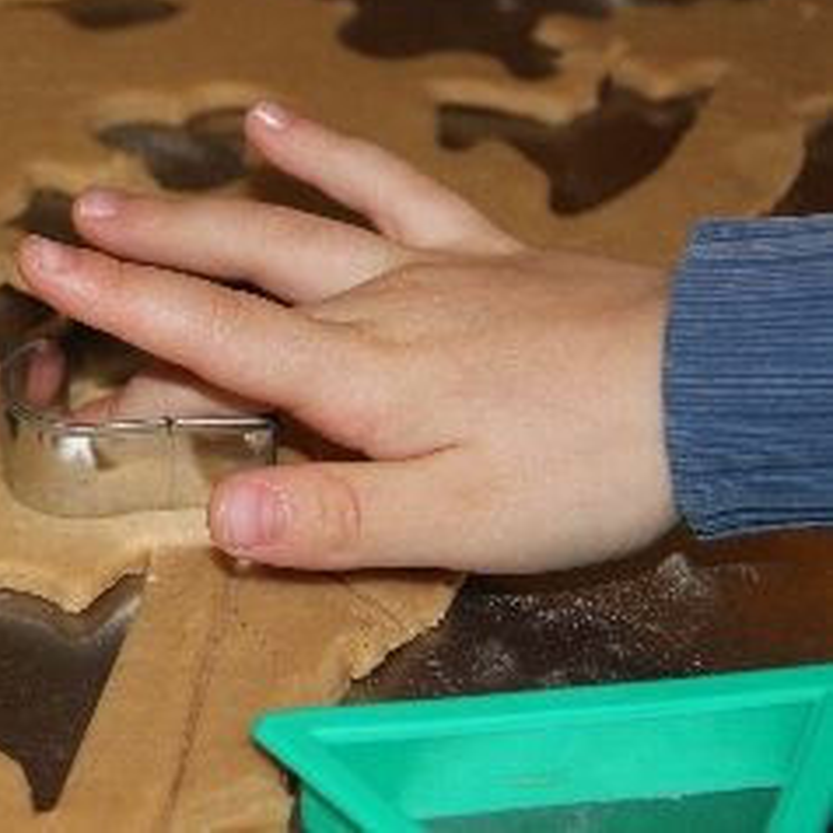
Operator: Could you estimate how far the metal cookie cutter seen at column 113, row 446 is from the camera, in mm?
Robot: 553 millimeters, roughly.
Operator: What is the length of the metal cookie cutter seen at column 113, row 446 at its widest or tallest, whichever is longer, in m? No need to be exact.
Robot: Around 0.05 meters long.
